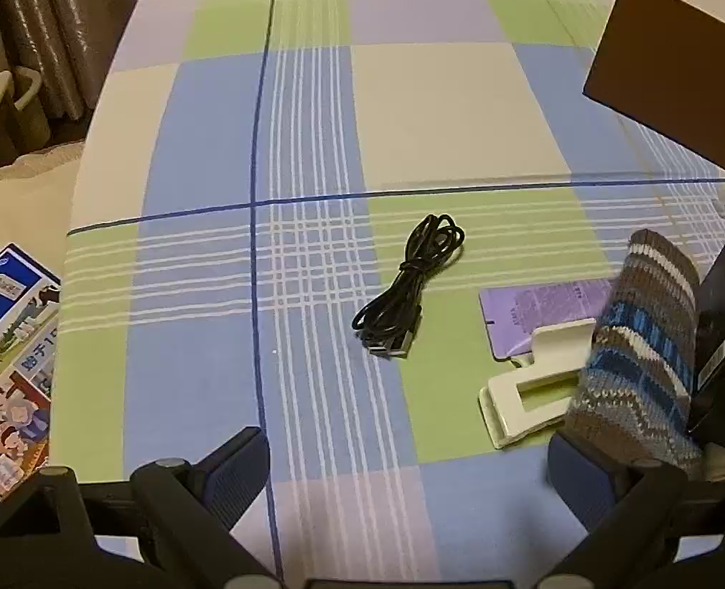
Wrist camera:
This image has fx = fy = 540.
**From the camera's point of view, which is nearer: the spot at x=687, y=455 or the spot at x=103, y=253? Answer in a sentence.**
Weighing the spot at x=687, y=455 against the spot at x=103, y=253 for camera distance, the nearer is the spot at x=687, y=455.

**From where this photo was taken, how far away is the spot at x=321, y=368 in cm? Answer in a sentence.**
Judging by eye, the spot at x=321, y=368 is 27.3 centimeters from the camera.

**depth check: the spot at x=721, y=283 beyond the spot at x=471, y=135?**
no

